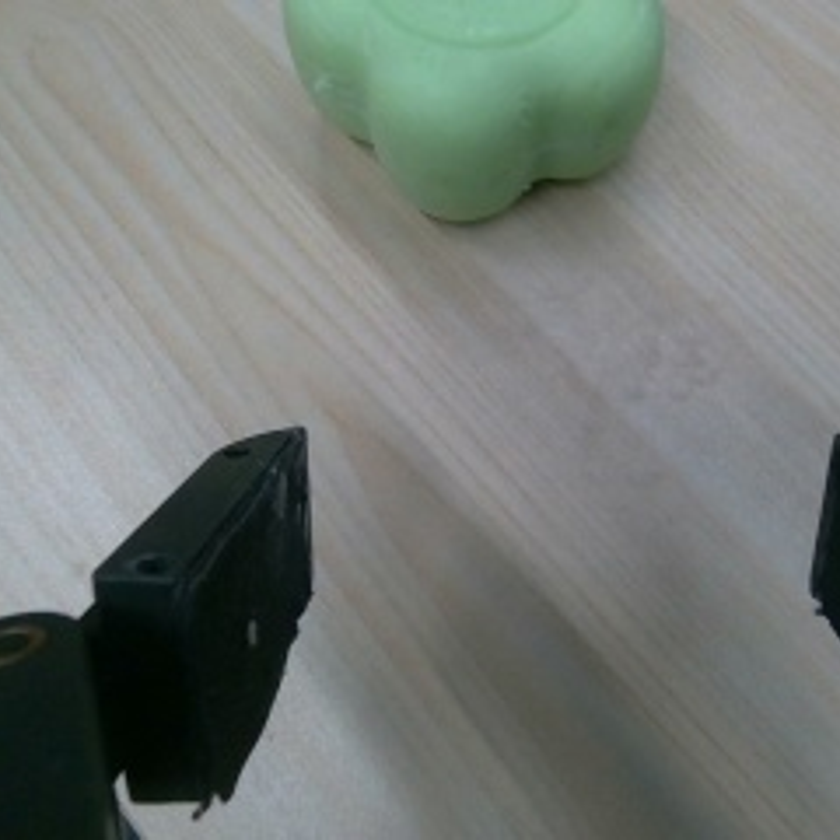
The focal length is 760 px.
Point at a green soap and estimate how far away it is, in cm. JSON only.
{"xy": [491, 92], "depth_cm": 11.7}
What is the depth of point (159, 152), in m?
0.151
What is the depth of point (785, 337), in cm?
14.3
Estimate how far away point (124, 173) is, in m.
0.150
